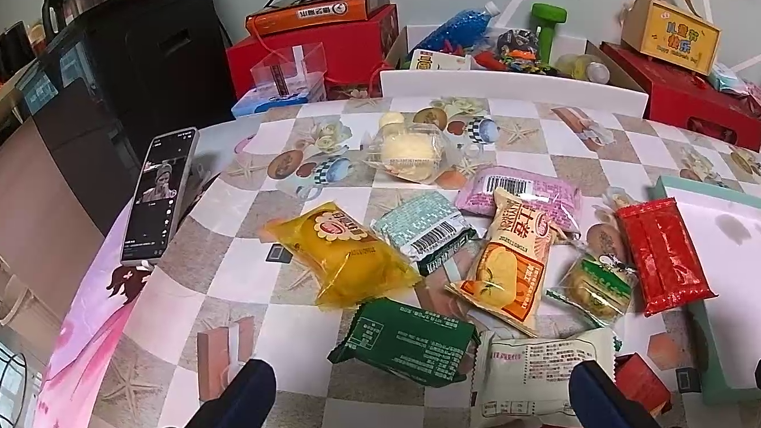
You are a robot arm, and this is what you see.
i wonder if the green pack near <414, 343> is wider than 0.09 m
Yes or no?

No

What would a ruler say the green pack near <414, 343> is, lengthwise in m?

0.081

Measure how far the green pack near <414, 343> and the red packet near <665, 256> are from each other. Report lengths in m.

0.205

